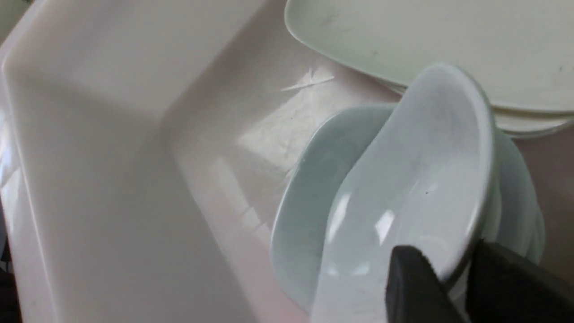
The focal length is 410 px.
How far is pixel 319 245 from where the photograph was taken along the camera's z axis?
8.73 inches

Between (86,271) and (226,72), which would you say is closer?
(86,271)

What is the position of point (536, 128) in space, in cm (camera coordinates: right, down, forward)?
(10.9, -1.8, 18.6)

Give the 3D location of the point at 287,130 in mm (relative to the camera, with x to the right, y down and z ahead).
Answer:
(-6, -30, 313)

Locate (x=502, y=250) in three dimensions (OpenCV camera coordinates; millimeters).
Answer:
(52, 21, 104)

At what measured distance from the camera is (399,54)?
24.4cm

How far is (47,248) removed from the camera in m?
0.221

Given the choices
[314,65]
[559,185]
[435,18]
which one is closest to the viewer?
[559,185]

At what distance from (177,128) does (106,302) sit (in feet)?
0.649

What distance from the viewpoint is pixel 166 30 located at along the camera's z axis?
1.191ft

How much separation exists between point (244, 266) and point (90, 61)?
218 millimetres

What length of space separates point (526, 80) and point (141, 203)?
0.262 meters

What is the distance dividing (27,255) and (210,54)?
236 mm

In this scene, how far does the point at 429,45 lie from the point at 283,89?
0.122 m

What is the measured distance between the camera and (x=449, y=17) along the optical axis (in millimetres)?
252

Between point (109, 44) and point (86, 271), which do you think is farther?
point (109, 44)

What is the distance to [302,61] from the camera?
1.057 feet

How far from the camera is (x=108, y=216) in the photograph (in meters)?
0.272

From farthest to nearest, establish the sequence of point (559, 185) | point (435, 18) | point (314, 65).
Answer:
point (314, 65)
point (435, 18)
point (559, 185)

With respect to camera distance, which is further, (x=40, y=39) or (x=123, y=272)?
(x=40, y=39)

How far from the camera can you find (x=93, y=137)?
32.2 cm

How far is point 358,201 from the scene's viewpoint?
223 millimetres

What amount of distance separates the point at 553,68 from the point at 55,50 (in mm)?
347
